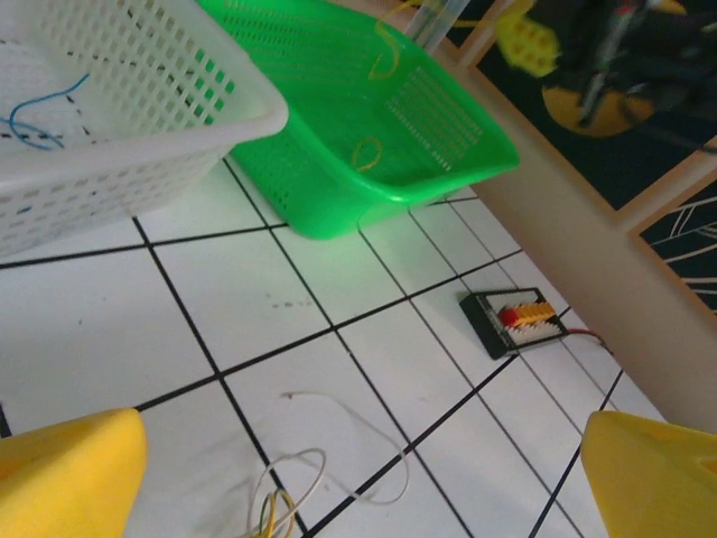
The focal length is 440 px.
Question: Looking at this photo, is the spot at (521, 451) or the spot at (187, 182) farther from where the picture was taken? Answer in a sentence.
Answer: Comparing the spot at (187, 182) and the spot at (521, 451), the more distant object is the spot at (521, 451).

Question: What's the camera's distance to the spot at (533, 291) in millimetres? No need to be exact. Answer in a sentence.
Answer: The depth at the spot at (533, 291) is 522 mm.

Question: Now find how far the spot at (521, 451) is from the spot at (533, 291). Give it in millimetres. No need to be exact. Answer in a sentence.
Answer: Between the spot at (533, 291) and the spot at (521, 451), the distance is 212 mm.

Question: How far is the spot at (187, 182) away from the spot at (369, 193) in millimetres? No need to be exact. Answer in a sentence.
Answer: Measured point to point, the spot at (187, 182) and the spot at (369, 193) are 118 mm apart.

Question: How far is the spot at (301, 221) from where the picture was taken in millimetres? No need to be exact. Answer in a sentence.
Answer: The camera is separated from the spot at (301, 221) by 360 mm.

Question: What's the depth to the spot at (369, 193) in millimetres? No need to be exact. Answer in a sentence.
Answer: The estimated depth of the spot at (369, 193) from the camera is 297 mm.

